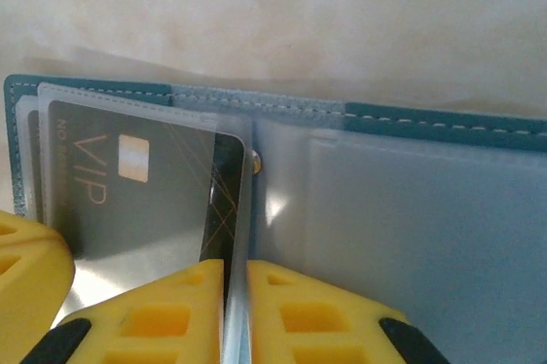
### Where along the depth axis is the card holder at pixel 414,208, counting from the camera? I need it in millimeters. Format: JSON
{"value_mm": 78}

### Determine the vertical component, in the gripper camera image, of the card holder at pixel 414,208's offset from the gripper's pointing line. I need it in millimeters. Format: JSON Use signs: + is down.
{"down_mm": -25}

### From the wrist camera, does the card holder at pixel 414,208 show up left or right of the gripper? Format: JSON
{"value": "right"}

